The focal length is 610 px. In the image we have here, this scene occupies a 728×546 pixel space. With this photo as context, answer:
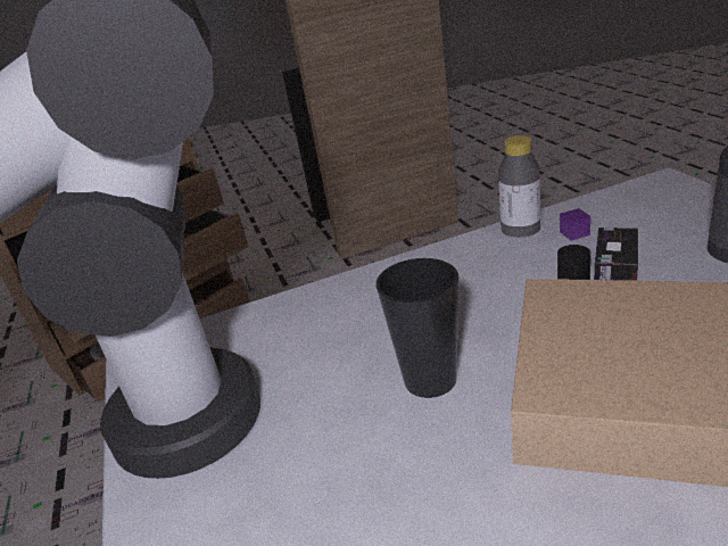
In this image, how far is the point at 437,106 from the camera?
6.447 feet

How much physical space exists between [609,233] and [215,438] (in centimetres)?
42.4

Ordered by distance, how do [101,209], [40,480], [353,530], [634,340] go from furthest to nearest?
[40,480]
[634,340]
[353,530]
[101,209]

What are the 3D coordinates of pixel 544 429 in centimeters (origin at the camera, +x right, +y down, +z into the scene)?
(12.7, 11.0, 43.2)

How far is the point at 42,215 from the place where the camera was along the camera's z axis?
1.302 feet

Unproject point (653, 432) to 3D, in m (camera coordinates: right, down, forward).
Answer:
(0.192, 0.106, 0.407)

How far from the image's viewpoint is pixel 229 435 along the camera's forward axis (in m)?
0.506

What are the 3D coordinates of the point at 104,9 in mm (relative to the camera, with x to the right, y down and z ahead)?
(-145, -146, 341)

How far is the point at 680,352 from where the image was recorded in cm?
45.6

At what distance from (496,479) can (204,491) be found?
0.227m

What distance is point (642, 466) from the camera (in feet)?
1.395

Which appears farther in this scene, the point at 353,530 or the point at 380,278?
the point at 380,278

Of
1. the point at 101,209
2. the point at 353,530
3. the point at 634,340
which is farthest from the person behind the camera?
the point at 634,340

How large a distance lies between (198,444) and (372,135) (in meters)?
1.561

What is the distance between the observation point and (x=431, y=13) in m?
1.826

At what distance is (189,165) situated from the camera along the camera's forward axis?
175.7cm

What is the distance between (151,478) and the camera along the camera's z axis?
0.499 m

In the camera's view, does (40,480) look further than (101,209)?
Yes

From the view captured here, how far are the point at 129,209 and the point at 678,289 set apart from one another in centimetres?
44.1

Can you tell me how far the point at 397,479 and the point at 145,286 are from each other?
23.3cm

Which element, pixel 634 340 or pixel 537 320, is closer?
pixel 634 340

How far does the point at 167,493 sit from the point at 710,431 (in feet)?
1.302

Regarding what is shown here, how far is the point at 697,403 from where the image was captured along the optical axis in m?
0.412
